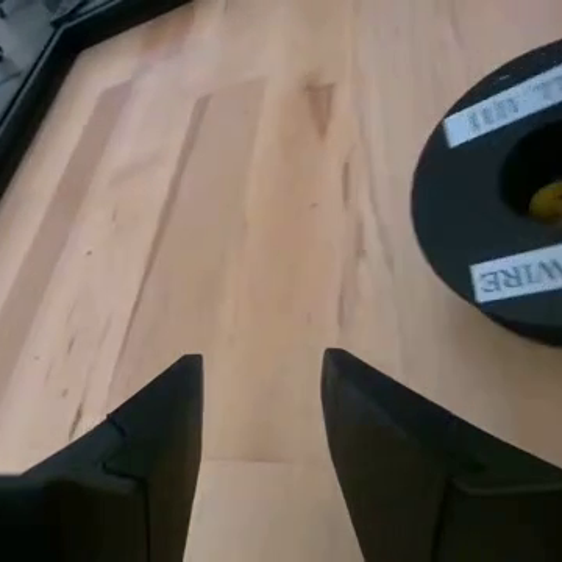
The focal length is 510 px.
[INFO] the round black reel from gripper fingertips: 7cm
